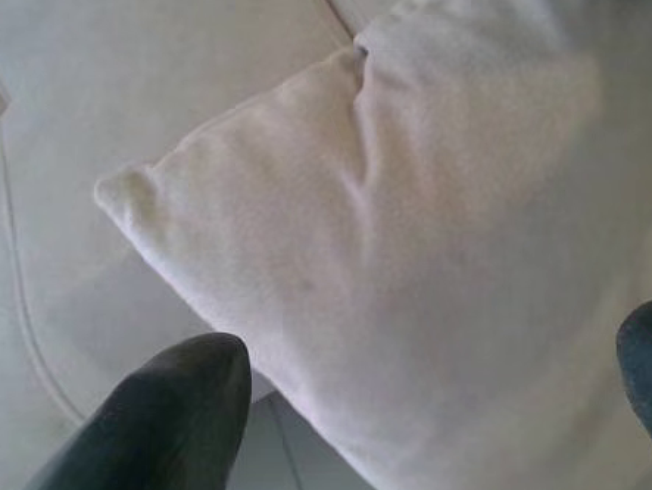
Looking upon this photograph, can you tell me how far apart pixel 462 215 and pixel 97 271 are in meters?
0.240

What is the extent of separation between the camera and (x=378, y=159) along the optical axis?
0.831 feet

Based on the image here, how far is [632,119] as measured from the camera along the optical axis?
0.263m

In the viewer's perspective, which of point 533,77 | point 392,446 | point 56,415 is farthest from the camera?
point 56,415

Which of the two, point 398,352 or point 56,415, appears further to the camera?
point 56,415

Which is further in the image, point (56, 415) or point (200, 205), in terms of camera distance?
point (56, 415)

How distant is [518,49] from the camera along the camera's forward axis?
24.7 centimetres

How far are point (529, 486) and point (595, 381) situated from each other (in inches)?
2.89

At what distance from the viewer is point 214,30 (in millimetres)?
442

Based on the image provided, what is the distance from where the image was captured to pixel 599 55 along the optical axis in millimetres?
250

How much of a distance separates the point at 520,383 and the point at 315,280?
0.118m

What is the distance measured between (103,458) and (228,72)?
379mm

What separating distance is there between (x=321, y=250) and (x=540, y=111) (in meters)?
0.111

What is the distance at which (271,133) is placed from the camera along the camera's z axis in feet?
0.844

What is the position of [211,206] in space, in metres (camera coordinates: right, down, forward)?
(-0.048, -0.016, 0.262)

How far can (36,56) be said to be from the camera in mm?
506

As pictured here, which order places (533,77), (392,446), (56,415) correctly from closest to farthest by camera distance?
1. (533,77)
2. (392,446)
3. (56,415)

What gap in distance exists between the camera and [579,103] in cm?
25.3

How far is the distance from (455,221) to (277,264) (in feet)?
0.259

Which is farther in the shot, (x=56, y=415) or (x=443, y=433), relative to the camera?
(x=56, y=415)

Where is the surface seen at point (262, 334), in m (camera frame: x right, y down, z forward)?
(-0.029, 0.041, 0.276)

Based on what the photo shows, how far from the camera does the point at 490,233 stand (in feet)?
0.854

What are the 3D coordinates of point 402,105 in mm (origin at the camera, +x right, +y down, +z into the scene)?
(32, -59, 253)
